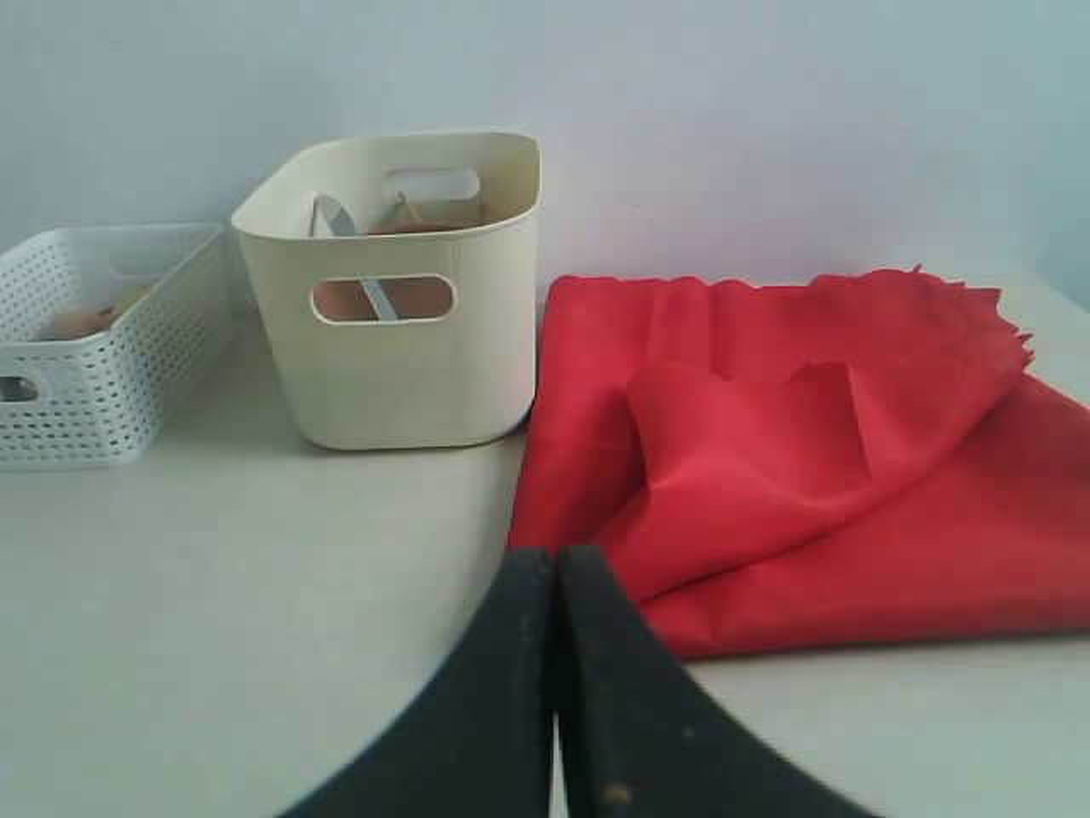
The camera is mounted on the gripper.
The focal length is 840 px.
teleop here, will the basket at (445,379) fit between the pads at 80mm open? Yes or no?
no

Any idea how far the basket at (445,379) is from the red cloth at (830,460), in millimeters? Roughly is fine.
217mm

